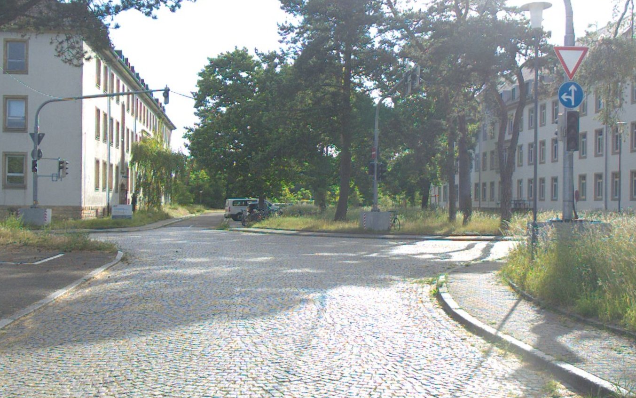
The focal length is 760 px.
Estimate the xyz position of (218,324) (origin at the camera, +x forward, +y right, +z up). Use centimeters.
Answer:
(963, -126, -152)

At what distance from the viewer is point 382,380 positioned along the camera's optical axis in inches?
270

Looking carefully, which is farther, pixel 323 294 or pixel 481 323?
pixel 323 294

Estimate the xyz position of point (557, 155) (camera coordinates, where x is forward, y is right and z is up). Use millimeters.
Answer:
(71917, 22582, 3955)

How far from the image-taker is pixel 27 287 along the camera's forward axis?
13570 mm

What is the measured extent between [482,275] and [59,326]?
964 cm

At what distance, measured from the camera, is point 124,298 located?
1243 cm

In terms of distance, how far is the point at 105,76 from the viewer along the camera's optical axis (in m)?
57.4

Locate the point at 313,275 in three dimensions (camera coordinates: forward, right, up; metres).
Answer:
(16.14, -0.10, -1.55)

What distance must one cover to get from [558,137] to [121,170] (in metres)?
40.2

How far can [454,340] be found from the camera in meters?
9.17

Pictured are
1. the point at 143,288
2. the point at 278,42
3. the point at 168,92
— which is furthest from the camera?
the point at 278,42

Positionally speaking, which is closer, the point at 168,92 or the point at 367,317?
the point at 367,317

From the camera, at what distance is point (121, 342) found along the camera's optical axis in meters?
8.50

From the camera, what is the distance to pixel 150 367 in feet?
23.6

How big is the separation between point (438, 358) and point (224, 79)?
52024 millimetres

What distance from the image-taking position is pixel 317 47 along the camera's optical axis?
145 feet

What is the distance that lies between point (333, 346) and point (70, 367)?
9.10 feet

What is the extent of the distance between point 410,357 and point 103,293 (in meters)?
7.16

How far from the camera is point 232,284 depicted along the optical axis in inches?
565

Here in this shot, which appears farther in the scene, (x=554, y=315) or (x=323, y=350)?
(x=554, y=315)

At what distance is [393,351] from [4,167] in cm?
4508

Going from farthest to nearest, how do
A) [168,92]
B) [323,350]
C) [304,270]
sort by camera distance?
[168,92]
[304,270]
[323,350]
